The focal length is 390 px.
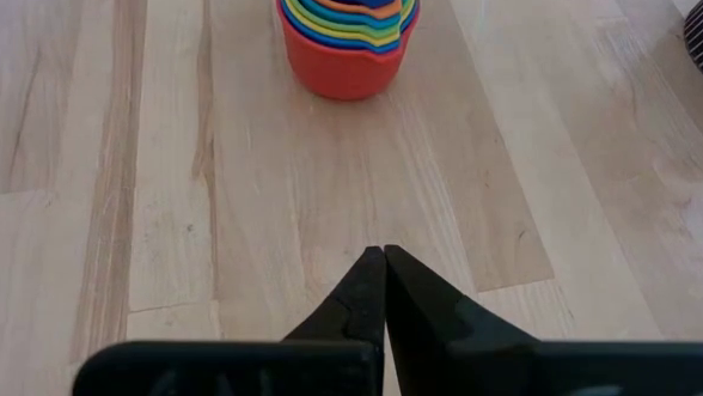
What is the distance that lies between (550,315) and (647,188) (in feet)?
0.367

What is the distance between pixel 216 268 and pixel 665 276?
0.254 meters

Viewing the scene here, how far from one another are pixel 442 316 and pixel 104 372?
0.049 m

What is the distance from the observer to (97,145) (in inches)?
9.30

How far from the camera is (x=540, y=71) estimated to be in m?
0.281

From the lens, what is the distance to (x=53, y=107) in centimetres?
24.5

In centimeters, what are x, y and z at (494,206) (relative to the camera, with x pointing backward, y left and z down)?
(-23.5, -8.6, 0.5)

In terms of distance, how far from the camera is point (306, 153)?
24.2 centimetres

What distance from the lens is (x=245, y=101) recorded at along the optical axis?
0.839 ft

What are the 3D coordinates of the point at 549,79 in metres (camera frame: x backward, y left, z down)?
(-0.279, -0.142, -0.085)

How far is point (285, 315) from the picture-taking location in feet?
0.666

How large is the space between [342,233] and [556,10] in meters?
0.255

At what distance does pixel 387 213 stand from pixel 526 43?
17.9cm

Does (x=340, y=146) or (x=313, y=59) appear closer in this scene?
(x=313, y=59)

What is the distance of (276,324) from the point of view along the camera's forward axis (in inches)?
7.91

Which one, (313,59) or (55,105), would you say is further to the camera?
(55,105)

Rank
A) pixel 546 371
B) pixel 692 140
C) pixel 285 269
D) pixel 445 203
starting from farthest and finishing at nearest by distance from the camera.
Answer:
pixel 692 140 → pixel 445 203 → pixel 285 269 → pixel 546 371

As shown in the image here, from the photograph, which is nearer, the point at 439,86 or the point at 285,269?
the point at 285,269

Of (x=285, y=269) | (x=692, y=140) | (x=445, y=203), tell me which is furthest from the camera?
(x=692, y=140)

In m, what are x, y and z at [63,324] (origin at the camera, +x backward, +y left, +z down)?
(-0.194, 0.147, 0.065)

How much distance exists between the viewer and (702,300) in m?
0.219

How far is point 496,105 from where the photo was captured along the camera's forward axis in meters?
0.266

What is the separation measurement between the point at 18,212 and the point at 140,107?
3.61 inches
